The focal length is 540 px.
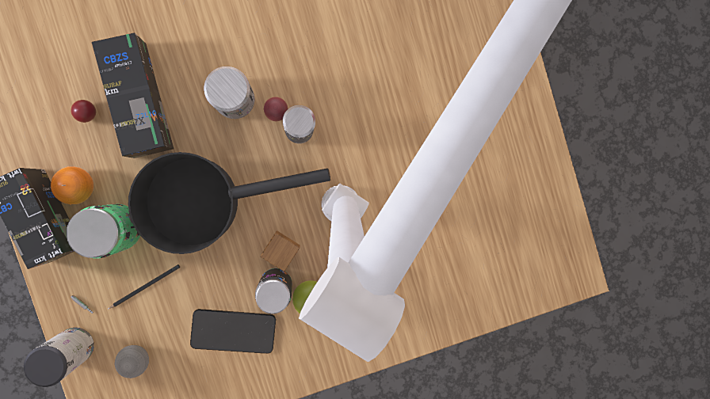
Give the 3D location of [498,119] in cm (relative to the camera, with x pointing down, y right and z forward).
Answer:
(-6.3, 11.2, 42.1)

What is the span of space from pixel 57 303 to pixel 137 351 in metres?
0.174

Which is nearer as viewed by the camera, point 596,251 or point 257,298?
point 257,298

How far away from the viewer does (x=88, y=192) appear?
935 millimetres

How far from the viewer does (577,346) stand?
6.079ft

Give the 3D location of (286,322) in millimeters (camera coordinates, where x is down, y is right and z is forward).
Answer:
(232, -129, 1015)

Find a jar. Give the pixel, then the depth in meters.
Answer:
[101,231], 0.854 meters

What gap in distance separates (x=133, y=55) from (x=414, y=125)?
1.682 ft

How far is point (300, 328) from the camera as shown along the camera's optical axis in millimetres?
1018

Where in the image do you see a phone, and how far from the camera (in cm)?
(232, 331), 99.7 cm

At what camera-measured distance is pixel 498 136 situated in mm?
1049

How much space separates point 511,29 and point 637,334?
179.1cm

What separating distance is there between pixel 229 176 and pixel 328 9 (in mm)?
361

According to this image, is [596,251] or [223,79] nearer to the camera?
[223,79]

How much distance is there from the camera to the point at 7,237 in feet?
5.421

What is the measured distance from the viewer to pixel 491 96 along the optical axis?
412 mm

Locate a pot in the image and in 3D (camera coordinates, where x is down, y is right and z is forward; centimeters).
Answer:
(195, 200), at (0.2, -29.3, 98.8)

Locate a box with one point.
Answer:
(132, 96)

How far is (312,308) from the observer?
37.3 cm

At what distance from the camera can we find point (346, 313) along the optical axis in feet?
1.225

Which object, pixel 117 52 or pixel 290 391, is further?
pixel 290 391
